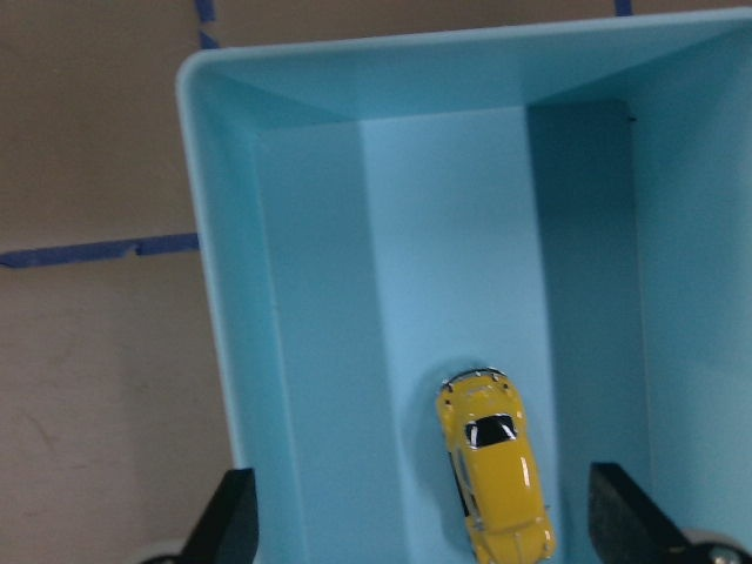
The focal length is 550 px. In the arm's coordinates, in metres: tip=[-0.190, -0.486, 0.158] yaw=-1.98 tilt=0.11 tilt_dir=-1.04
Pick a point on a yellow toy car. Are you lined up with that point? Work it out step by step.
Yellow toy car: at (478, 404)
Going straight down, the gripper lands at: (381, 374)
Gap right in the image ≈ 0.050 m
Gap up in the image ≈ -0.013 m
Image right, in the arm's axes = (cos(yaw), sin(yaw)) = (cos(-1.98), sin(-1.98)) = (-0.398, -0.917)
Image up, in the arm's axes = (-sin(yaw), cos(yaw)) = (0.917, -0.398)
Move = gap right * image right + gap up * image up = 0.050 * (-0.398, -0.917) + (-0.013) * (0.917, -0.398) = (-0.032, -0.041) m
Goal = tip + move = (-0.190, -0.486) + (-0.032, -0.041) = (-0.222, -0.527) m
Distance to move = sqrt((-0.032)^2 + (-0.041)^2) = 0.052 m
Lined up (within 0.02 m)? 0.052 >= 0.02, so no
